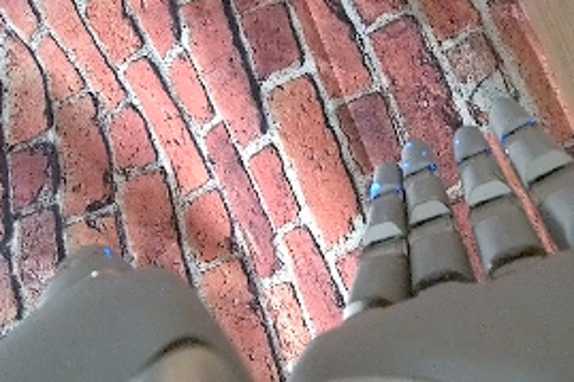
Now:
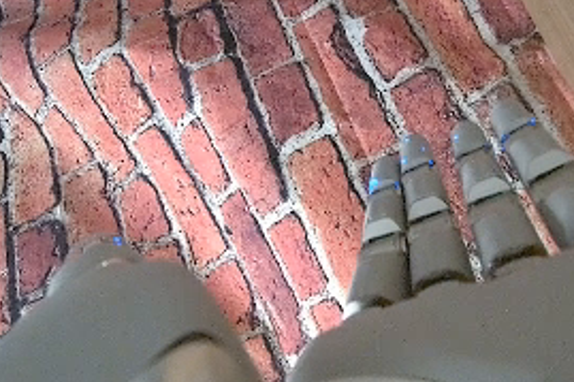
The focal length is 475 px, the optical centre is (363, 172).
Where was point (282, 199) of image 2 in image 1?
[262, 131]
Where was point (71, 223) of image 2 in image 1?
[63, 146]
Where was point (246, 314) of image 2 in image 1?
[226, 239]
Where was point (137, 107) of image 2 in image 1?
[128, 38]
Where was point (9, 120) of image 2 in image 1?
[4, 45]
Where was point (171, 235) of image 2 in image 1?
[158, 163]
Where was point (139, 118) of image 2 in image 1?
[130, 48]
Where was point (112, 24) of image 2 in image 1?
out of view
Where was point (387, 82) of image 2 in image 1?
[366, 26]
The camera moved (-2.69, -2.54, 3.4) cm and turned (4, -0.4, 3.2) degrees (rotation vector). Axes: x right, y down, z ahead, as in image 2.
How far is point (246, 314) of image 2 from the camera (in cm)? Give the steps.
In image 1: (226, 239)
Lens distortion: small, but non-square pixels can throw off triangulation
Depth by eye ≈ 58.3 cm
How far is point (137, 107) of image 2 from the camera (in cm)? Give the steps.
In image 1: (128, 38)
Lens distortion: small, but non-square pixels can throw off triangulation
Depth by eye ≈ 61.5 cm
